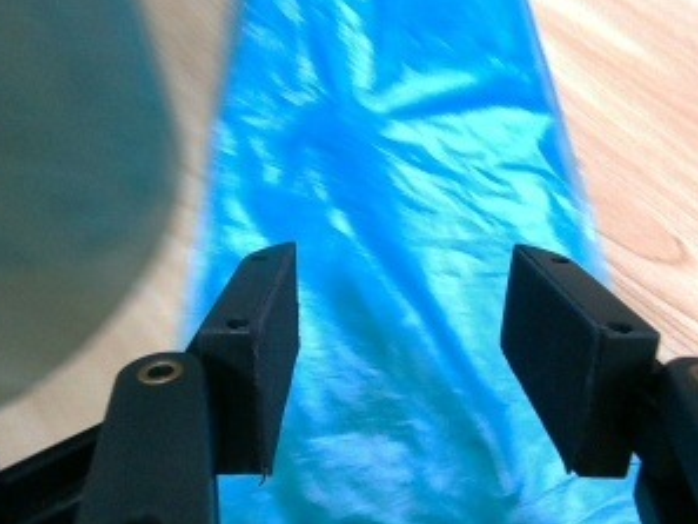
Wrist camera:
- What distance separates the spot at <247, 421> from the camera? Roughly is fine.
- 3 in from the camera.
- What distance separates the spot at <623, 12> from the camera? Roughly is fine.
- 8 in from the camera.
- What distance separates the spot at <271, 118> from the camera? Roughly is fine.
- 7 in from the camera.
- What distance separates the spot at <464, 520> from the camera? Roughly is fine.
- 5 in from the camera.
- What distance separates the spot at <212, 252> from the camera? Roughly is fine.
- 6 in from the camera.
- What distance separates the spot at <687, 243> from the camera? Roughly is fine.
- 6 in from the camera.
